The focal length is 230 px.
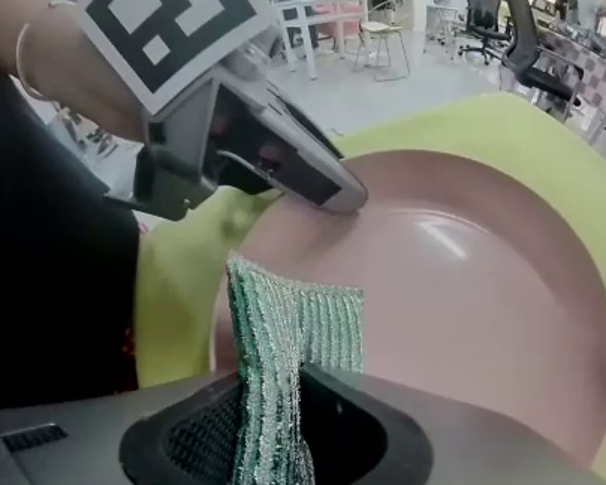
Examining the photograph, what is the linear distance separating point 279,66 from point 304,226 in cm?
316.7

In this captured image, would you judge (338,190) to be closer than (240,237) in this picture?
Yes

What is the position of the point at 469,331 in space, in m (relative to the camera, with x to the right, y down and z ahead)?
(0.113, 0.058, 0.129)

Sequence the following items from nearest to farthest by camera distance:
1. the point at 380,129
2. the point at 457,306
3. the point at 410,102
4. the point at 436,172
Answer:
the point at 457,306 → the point at 436,172 → the point at 380,129 → the point at 410,102

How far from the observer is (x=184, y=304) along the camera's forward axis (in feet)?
0.54

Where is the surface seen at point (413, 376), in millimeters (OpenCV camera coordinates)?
(74, 85, 126)

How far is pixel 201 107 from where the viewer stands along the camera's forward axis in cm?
8.3

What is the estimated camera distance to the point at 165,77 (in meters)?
0.07

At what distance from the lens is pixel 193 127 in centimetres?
8.9

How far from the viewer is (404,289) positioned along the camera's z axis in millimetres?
150

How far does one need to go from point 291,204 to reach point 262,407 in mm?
118

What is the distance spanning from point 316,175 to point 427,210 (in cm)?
10.6

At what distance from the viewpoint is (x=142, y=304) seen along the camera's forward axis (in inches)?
6.70

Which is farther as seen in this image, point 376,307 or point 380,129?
point 380,129

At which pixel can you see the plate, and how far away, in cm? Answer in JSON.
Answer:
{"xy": [479, 295], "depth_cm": 13.9}

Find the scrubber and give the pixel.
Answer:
(292, 355)

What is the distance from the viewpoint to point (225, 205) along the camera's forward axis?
0.21 metres

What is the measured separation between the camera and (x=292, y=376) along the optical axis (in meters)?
0.09

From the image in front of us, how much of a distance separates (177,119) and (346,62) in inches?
120.20
